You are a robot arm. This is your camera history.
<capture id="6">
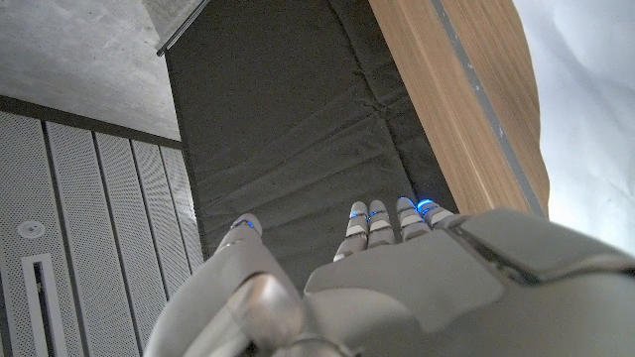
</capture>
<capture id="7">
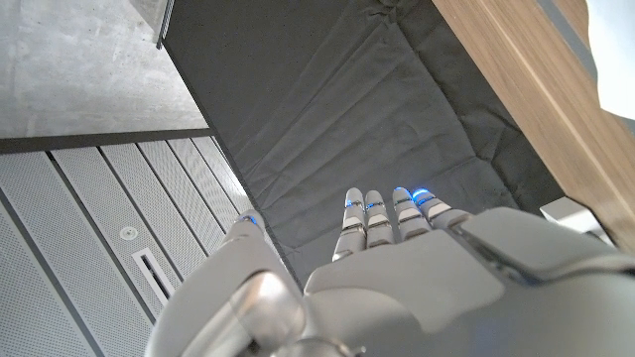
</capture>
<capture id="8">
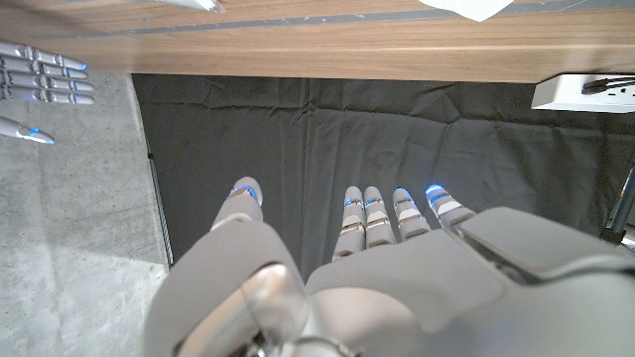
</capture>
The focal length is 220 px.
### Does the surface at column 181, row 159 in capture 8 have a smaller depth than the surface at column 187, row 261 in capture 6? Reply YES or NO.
YES

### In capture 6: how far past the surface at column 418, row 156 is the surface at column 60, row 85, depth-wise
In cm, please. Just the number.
50.6

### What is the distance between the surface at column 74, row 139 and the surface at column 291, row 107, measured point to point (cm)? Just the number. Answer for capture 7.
133.7

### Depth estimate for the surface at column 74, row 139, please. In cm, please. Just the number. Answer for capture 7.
121.8

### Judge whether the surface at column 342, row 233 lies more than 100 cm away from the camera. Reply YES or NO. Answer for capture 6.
NO

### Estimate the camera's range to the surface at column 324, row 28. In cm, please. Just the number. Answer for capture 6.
70.0

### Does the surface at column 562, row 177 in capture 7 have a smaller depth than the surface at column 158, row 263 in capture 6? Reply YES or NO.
YES

